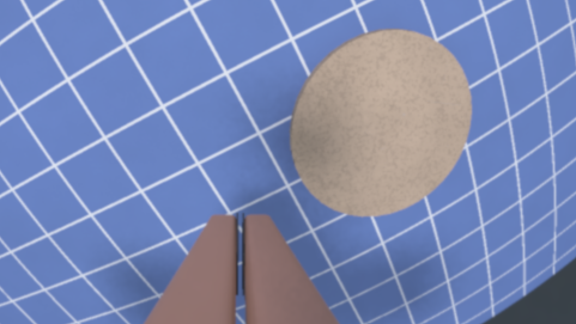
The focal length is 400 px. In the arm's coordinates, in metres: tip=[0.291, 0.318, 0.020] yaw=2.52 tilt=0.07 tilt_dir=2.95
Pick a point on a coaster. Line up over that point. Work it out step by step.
Coaster: at (380, 122)
Spot straight below the gripper: (231, 158)
Offset right in the picture: about 0.062 m
Offset up in the picture: about 0.016 m
Picture right, in the arm's axes = (cos(yaw), sin(yaw)) = (cos(2.52), sin(2.52)) = (-0.813, 0.582)
Picture up, in the arm's axes = (-sin(yaw), cos(yaw)) = (-0.582, -0.813)
Move = offset right * picture right + offset up * picture up = 0.062 * (-0.813, 0.582) + 0.016 * (-0.582, -0.813) = (-0.060, 0.023) m
Target = tip + move = (0.291, 0.318) + (-0.060, 0.023) = (0.231, 0.341) m
Length of the move = sqrt((-0.060)^2 + 0.023^2) = 0.064 m
Lined up before moving (within 0.02 m)? 0.064 >= 0.02, so no
